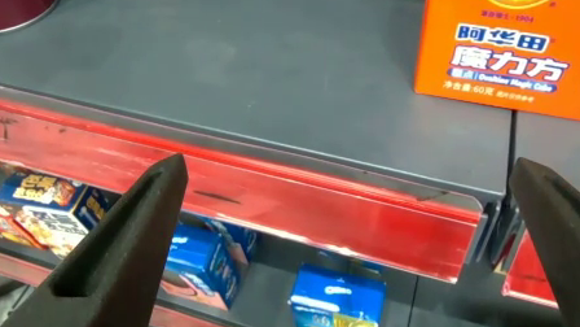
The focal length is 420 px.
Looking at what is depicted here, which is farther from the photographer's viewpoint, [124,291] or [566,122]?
[566,122]

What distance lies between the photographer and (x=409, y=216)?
192 mm

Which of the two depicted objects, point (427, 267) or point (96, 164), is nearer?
point (427, 267)

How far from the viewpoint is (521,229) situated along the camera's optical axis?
180mm

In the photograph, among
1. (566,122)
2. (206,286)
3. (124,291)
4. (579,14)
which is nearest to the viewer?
(124,291)

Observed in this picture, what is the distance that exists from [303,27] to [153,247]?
20.0 cm

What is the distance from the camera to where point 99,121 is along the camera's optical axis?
0.791 feet

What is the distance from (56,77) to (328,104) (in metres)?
0.162

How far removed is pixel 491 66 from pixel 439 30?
0.102 ft

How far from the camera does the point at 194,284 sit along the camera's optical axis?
1.713 ft

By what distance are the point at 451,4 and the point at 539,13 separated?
0.036 metres

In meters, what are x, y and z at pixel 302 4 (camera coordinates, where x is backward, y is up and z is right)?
(-0.279, 0.103, 0.008)

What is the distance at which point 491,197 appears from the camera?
7.26 inches

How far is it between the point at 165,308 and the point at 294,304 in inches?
9.06

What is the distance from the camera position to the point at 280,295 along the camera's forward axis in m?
0.590

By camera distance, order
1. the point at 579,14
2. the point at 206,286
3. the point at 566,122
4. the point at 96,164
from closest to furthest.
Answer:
the point at 579,14 → the point at 566,122 → the point at 96,164 → the point at 206,286

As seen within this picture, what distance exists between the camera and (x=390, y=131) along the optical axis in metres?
0.211

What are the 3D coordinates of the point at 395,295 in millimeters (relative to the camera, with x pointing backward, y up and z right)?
(-574, -184, 147)

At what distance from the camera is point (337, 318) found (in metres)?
0.455

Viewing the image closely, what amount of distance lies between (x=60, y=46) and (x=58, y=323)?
253 mm

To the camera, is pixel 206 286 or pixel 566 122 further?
pixel 206 286

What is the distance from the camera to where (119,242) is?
0.292 ft

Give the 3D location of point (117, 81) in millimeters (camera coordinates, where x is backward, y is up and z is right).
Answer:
(-254, 47, -100)
